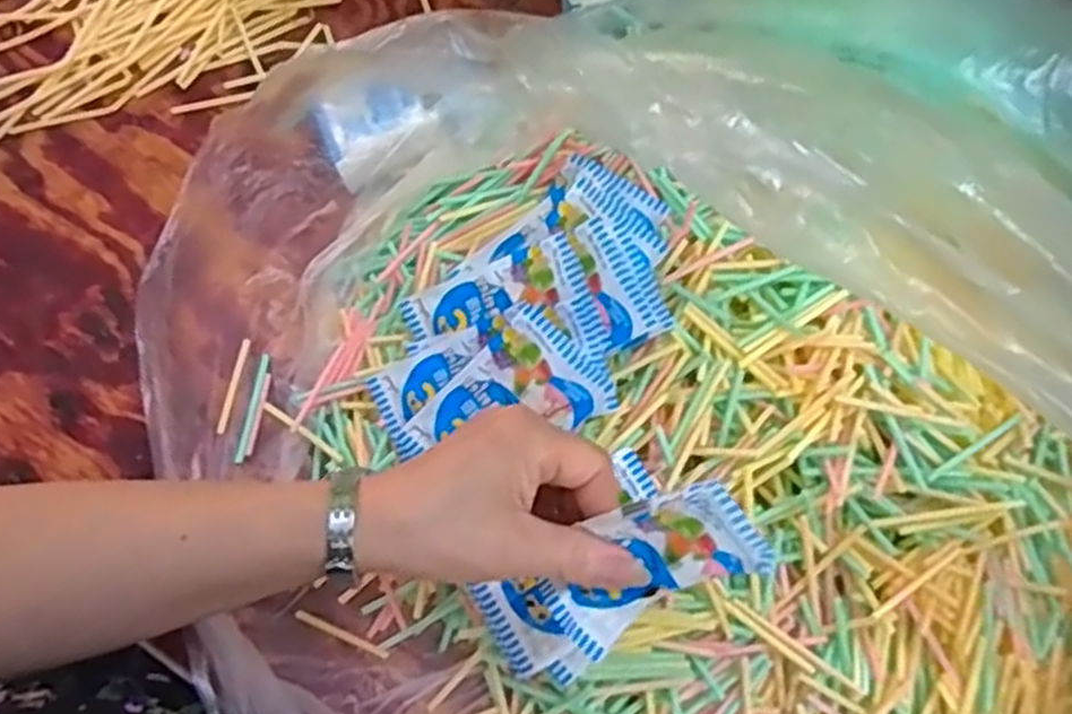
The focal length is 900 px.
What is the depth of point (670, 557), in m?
0.367
